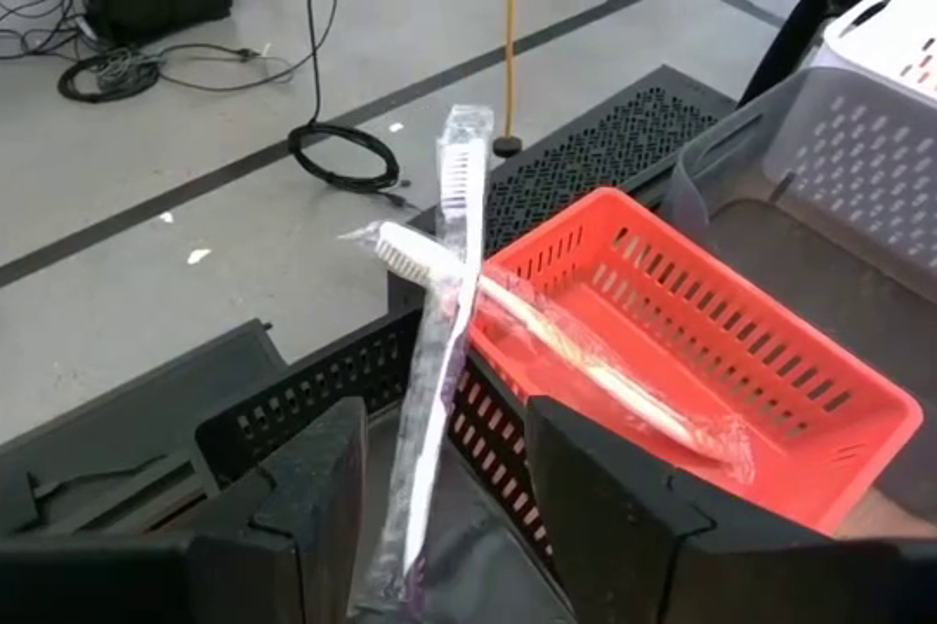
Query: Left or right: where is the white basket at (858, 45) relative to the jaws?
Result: Right
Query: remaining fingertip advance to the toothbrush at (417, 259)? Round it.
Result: About 12 centimetres
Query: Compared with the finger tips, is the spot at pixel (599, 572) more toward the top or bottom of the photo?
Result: Bottom
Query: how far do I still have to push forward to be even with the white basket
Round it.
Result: About 23 centimetres
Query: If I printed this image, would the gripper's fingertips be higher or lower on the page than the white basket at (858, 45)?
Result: Lower
